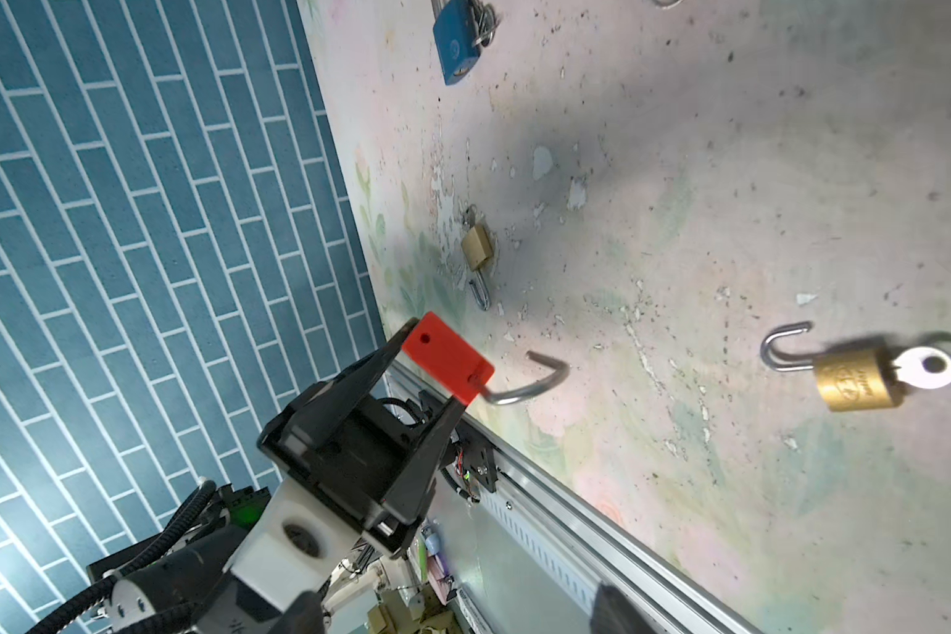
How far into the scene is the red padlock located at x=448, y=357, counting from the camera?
Approx. 18.6 centimeters.

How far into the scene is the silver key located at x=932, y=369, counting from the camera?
Approx. 13.6 centimeters.

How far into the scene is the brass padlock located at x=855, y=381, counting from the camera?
Approx. 15.1 centimeters.

